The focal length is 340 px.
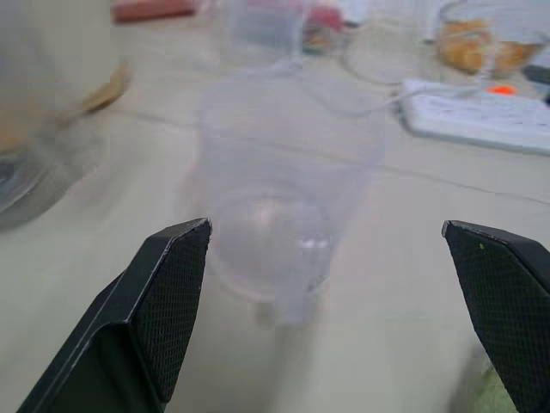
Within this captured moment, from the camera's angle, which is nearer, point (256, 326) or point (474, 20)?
point (256, 326)

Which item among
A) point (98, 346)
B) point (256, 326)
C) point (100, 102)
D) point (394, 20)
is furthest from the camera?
point (394, 20)

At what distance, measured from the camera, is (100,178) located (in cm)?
25.7

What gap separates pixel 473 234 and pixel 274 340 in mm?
133

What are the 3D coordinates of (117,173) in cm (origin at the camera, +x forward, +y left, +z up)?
(26.3, 12.0, 2.6)

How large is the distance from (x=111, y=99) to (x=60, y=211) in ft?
0.478

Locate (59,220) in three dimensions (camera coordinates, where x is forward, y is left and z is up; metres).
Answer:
(0.225, 0.142, -0.010)

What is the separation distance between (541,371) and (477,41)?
1.833 ft

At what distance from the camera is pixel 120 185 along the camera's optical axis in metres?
0.255

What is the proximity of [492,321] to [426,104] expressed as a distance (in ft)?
1.116

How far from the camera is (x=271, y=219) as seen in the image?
258 millimetres

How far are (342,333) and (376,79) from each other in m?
0.354

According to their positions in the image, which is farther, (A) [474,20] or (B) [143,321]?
(A) [474,20]

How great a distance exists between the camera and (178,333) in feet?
0.244

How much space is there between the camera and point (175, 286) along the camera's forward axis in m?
0.073

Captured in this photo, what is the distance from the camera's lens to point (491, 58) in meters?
0.485

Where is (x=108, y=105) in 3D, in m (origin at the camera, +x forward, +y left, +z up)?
(0.321, 0.155, 0.097)

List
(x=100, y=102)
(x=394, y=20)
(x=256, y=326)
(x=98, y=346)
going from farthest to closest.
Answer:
(x=394, y=20)
(x=100, y=102)
(x=256, y=326)
(x=98, y=346)

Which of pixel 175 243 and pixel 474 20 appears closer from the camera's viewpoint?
pixel 175 243

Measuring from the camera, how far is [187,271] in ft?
0.267

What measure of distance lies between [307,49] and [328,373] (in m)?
0.427

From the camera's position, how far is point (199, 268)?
0.091 m

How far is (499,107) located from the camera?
0.384 m
